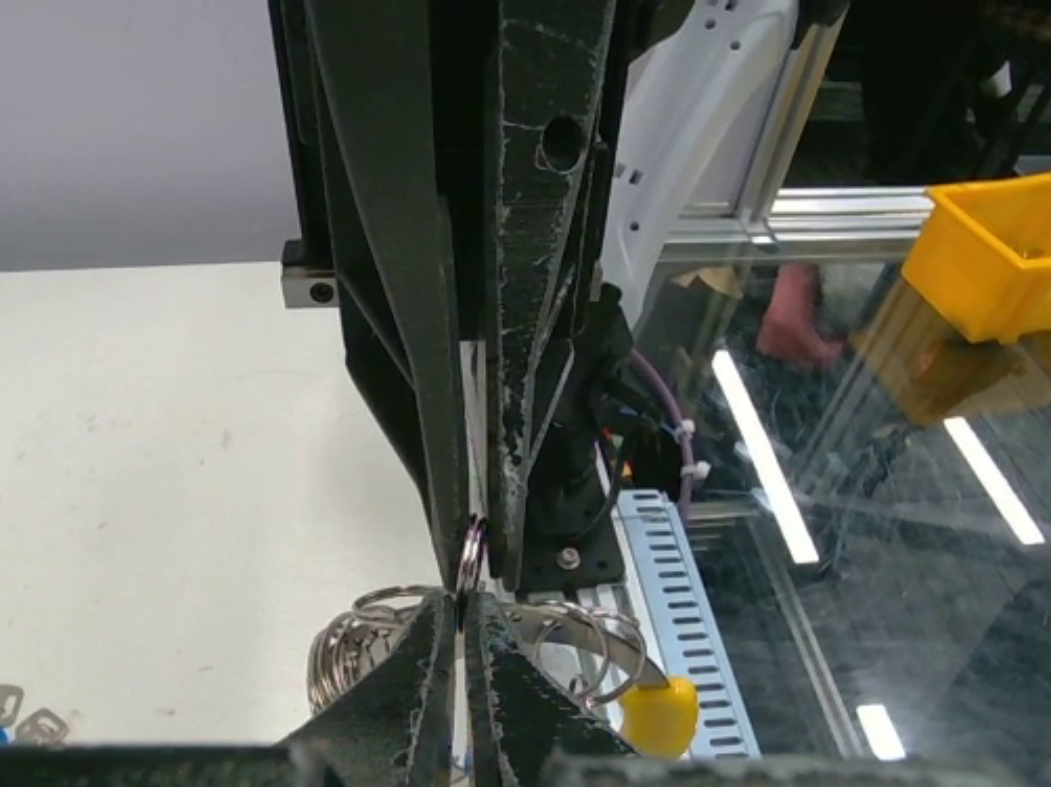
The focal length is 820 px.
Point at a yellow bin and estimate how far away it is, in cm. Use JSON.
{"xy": [1005, 260], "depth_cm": 62.1}
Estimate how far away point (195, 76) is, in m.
0.62
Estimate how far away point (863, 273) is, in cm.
72.6
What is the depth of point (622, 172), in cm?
44.1
